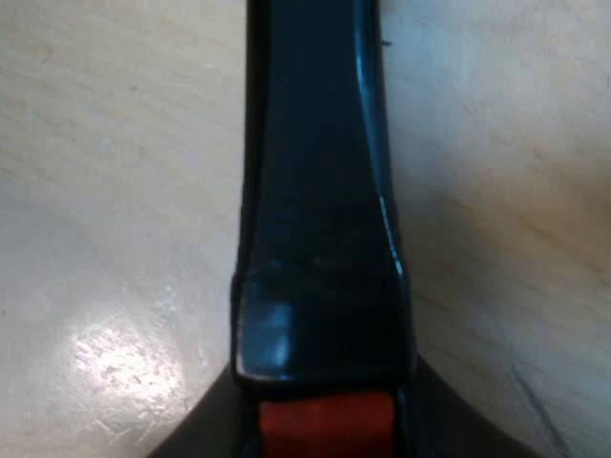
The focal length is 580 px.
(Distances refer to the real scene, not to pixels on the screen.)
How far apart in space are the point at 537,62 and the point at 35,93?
0.393 feet

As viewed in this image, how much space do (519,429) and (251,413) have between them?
3.02 inches

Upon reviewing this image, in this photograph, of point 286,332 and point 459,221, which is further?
point 459,221

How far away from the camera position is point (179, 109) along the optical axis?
0.460ft

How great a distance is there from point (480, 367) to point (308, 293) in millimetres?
67

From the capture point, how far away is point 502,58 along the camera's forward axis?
0.138 meters

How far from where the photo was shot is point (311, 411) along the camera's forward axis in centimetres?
8.2

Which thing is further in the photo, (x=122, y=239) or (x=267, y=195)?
(x=122, y=239)

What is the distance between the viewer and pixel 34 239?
0.139 meters

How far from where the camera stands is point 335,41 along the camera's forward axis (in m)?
0.089

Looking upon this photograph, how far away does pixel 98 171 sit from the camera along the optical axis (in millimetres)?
140

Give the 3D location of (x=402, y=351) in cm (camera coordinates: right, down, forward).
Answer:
(1.3, 1.6, 8.3)

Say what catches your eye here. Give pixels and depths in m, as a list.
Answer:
- handle [319, 191]: 0.085 m

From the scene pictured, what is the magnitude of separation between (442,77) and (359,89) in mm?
58

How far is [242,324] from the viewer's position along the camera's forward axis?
8.2 centimetres

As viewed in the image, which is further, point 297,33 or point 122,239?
point 122,239

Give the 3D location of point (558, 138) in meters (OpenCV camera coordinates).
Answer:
(0.056, -0.023, 0.136)

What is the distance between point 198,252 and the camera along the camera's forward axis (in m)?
0.138
